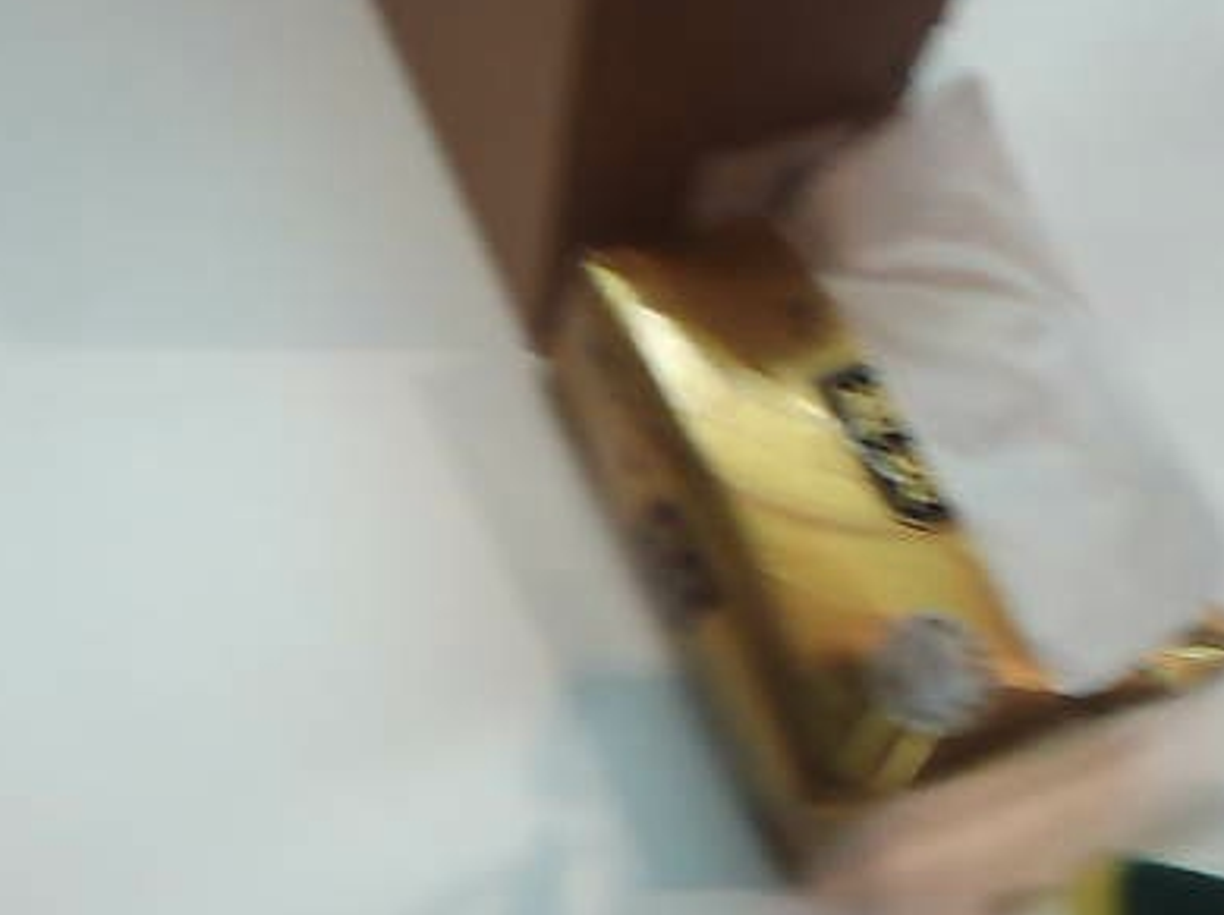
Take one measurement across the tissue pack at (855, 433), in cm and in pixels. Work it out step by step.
Actual span: about 12.3 cm
Edges: (756, 230), (1009, 747)
Span in pixels = sqrt((1009 - 756)^2 + (747 - 230)^2) = 576 px
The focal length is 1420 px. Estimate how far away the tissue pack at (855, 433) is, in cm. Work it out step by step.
Distance = focal length * actual span / span in pixels = 1420 * 12.3 / 576 = 30.3 cm
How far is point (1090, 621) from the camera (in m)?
0.289
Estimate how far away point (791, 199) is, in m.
0.323
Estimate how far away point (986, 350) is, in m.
0.313
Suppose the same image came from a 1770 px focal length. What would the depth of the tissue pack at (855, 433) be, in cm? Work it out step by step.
Distance = focal length * actual span / span in pixels = 1770 * 12.3 / 576 = 37.8 cm
